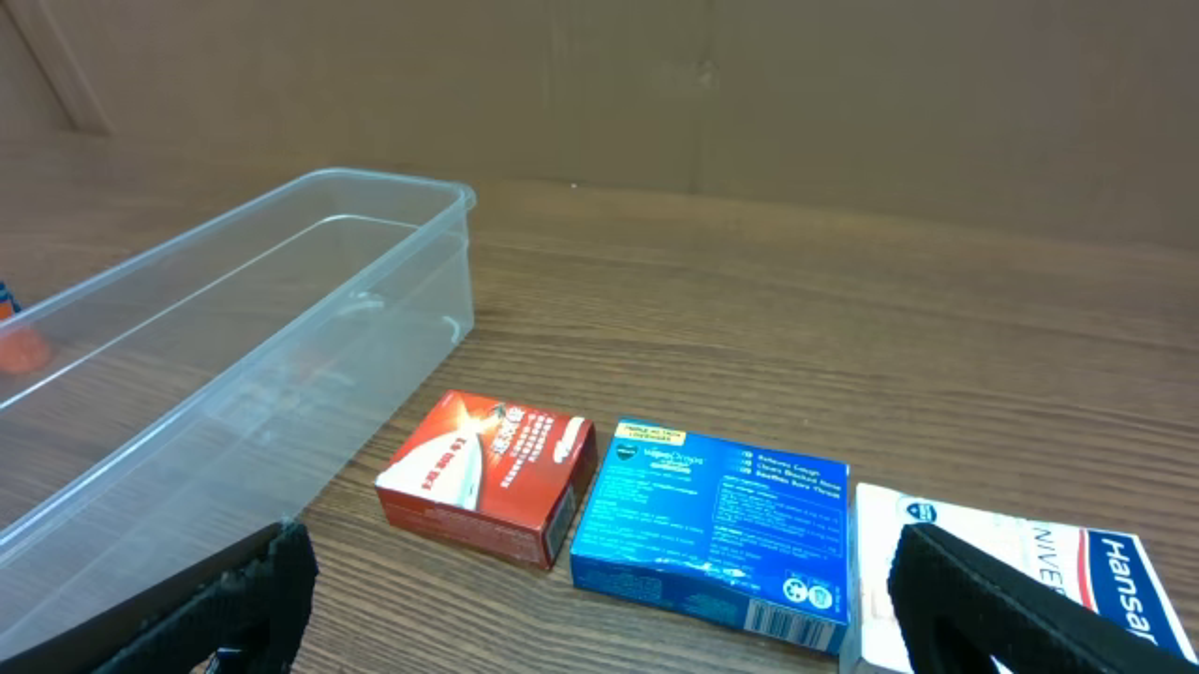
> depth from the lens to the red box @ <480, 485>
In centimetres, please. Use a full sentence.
The red box @ <480, 485> sits 27.9cm from the camera.
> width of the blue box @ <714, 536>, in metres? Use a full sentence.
The physical width of the blue box @ <714, 536> comes out to 0.109m.
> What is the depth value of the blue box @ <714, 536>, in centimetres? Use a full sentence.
Seen from the camera, the blue box @ <714, 536> lies at a depth of 25.3cm.
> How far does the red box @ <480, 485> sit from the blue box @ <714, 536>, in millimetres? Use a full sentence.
In the real scene, the blue box @ <714, 536> and the red box @ <480, 485> are separated by 107mm, point to point.
